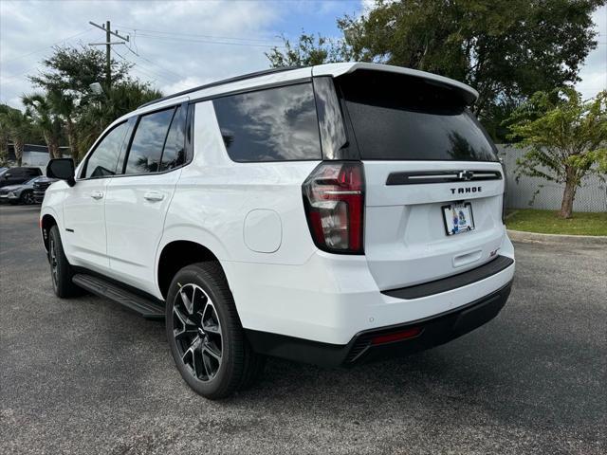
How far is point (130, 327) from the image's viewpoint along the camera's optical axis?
3.96 m

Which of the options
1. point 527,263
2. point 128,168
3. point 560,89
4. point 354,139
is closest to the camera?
point 354,139

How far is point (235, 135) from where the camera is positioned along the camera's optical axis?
2.56 metres

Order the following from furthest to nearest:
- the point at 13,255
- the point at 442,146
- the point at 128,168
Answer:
the point at 13,255
the point at 128,168
the point at 442,146

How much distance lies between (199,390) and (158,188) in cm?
128

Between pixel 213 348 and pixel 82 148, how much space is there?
1979cm

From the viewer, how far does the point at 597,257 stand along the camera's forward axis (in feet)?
22.7

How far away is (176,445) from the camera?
227 centimetres

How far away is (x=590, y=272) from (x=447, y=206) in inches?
182

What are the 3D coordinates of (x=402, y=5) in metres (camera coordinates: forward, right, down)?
(14.79, 3.23, -7.25)

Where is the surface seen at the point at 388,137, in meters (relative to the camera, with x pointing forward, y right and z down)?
(2.27, 0.42, -0.45)

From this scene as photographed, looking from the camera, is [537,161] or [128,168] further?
[537,161]

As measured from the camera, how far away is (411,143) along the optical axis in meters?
2.36

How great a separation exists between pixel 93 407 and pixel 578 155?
10.5 metres

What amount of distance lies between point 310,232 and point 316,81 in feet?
2.53

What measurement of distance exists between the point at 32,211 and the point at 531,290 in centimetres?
1745

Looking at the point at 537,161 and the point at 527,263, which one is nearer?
the point at 527,263

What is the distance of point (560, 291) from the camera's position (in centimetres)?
500

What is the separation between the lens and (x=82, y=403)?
2.67m

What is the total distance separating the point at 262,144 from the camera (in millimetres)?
2410

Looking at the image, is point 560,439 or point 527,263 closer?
point 560,439

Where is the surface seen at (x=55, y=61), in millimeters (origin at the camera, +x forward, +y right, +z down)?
(26031, -14226, -9547)

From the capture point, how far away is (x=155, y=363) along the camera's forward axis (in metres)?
3.21
